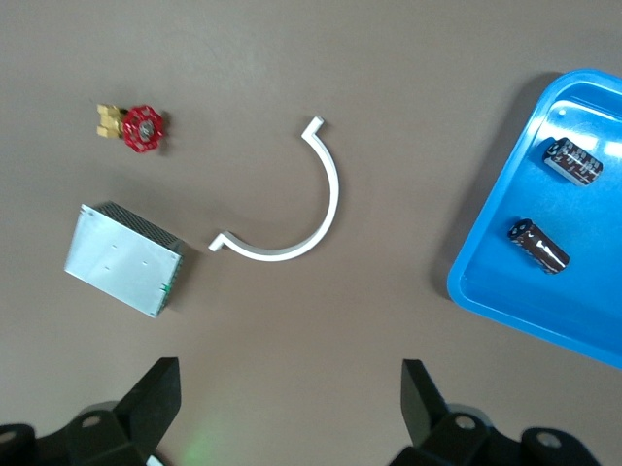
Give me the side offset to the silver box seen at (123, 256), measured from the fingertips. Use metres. Roughly 0.220 metres left for the silver box seen at (123, 256).
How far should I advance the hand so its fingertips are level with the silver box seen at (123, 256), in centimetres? Something like 29.0 centimetres.
